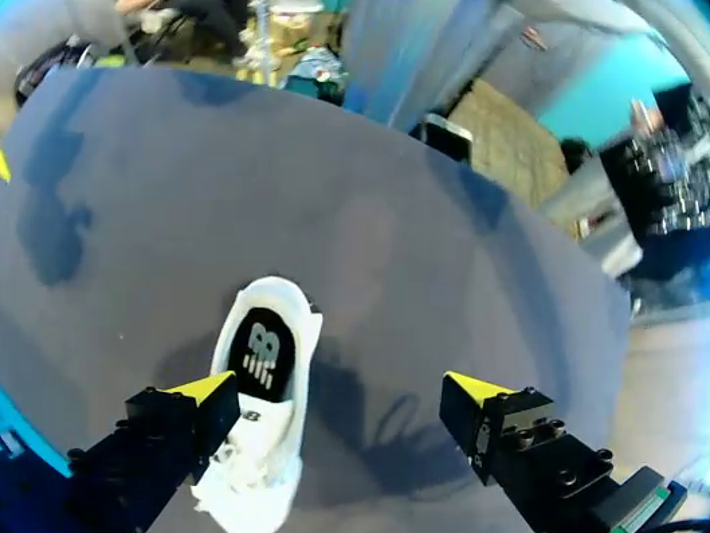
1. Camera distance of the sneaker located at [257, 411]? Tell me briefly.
The sneaker located at [257, 411] appears at a camera distance of 6.9 inches.
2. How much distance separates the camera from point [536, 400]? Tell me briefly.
The distance between the lens and point [536, 400] is 2.6 inches.
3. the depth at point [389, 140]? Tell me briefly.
Point [389, 140] is at a depth of 14.9 inches.
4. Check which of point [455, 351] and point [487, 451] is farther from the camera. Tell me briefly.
Of point [455, 351] and point [487, 451], the one farther from the camera is point [455, 351].
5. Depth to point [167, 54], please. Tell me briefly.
The depth of point [167, 54] is 43.2 inches.
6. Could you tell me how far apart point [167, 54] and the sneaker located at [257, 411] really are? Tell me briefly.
The straight-line distance between point [167, 54] and the sneaker located at [257, 411] is 79.6 inches.
